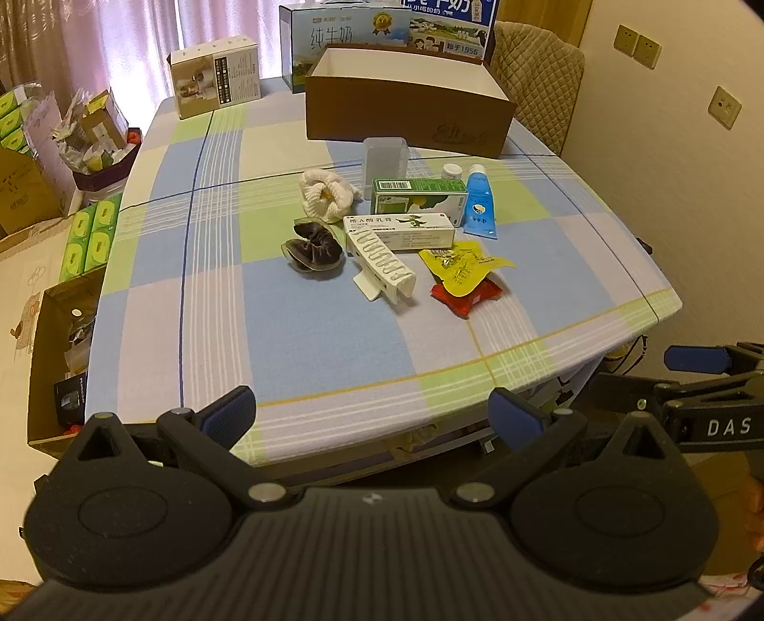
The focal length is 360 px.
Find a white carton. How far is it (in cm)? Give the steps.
Pixel: (406, 231)
Endpoints: (399, 213), (400, 250)
Apparent size = √((400 - 399)² + (250 - 213)²) = 37 px
True size ≈ 4.5 cm
Distance = focal length · true size / apparent size = 360 · 4.5 / 37 = 43.8 cm
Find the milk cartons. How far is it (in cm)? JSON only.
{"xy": [450, 21], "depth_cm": 64.3}
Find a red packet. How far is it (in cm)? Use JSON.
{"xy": [463, 305], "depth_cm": 36.4}
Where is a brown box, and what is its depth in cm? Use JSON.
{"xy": [410, 112], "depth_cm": 52.0}
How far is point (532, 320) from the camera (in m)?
0.378
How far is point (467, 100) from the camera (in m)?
0.491
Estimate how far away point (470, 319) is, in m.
0.372
